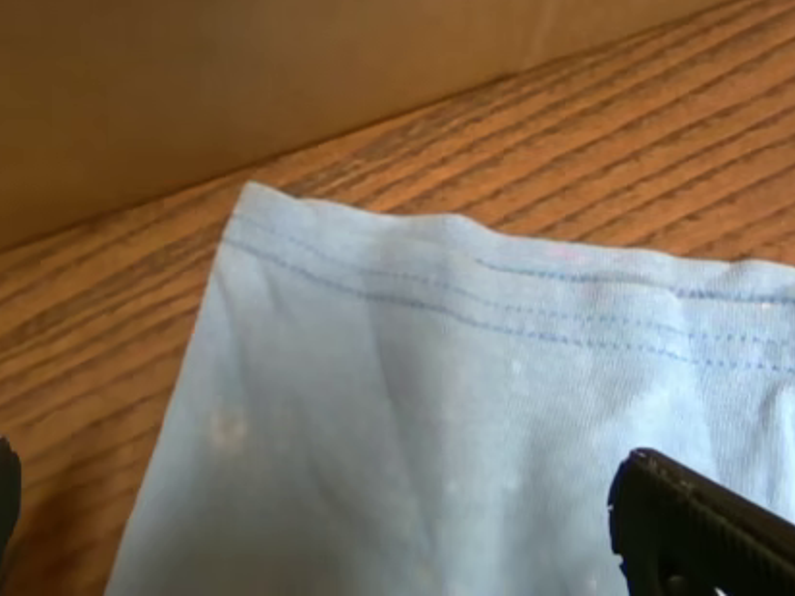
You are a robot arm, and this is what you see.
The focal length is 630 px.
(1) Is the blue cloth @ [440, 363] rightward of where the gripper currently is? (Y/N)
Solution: Y
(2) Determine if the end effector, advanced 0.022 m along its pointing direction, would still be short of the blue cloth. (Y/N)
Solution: Y
